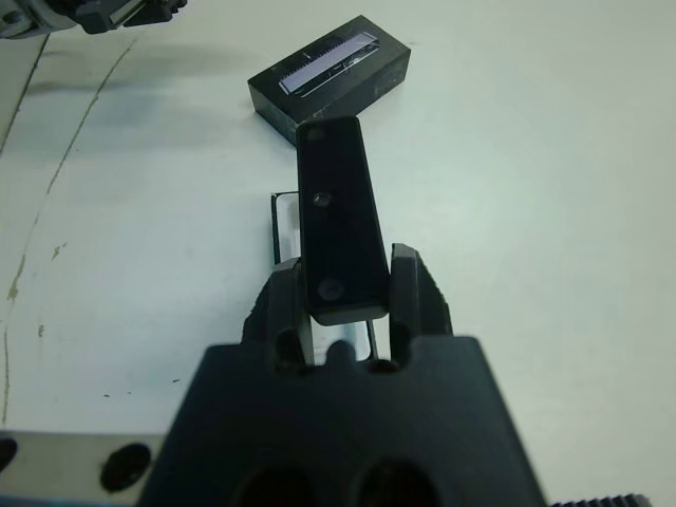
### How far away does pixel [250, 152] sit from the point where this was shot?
22.2 cm.

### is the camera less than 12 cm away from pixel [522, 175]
No.

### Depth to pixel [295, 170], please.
21.8 cm.

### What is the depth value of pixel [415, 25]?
27.4 cm.

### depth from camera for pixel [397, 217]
21.0 cm.

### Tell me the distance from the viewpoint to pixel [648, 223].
21.5 cm.

